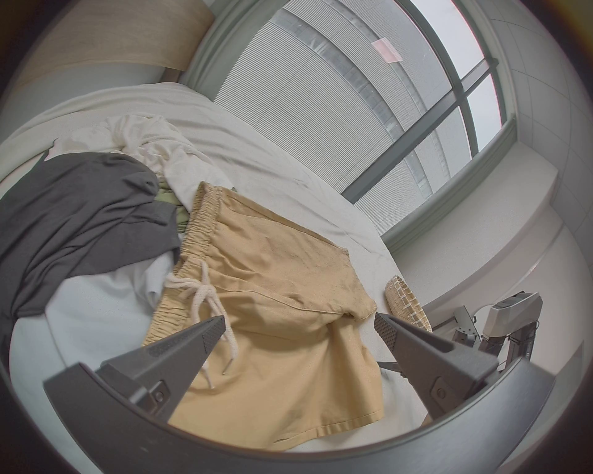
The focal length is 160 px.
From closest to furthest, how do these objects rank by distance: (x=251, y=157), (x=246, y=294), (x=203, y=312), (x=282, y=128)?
(x=203, y=312), (x=246, y=294), (x=251, y=157), (x=282, y=128)

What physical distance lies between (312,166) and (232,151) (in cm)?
92.8

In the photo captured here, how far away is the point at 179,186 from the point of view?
20.6 cm

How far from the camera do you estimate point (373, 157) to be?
4.090 ft

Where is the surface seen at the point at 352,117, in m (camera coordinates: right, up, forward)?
(0.435, 0.910, 1.002)

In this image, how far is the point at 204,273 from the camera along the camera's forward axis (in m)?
0.16

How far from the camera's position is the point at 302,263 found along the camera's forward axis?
1.126 feet

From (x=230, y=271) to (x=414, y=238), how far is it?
215.1 centimetres

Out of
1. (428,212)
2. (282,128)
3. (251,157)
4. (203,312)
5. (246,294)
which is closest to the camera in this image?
(203,312)

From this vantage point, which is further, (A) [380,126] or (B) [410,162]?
(B) [410,162]

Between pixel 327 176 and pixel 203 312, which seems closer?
pixel 203 312

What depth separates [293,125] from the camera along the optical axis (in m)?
1.01

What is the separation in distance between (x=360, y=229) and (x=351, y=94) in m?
0.99

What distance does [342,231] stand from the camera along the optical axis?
654mm

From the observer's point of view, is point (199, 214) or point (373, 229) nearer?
point (199, 214)

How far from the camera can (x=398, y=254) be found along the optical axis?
6.018ft

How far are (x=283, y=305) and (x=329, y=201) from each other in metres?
0.74

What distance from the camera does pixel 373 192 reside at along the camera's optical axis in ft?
4.58

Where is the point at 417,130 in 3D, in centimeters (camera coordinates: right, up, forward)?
(104.5, 90.8, 100.1)

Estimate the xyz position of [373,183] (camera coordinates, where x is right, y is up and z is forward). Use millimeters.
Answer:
(688, 473, 1289)

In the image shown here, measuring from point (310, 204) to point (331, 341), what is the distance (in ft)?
1.53

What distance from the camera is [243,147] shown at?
0.53m

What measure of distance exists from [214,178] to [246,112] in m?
0.97
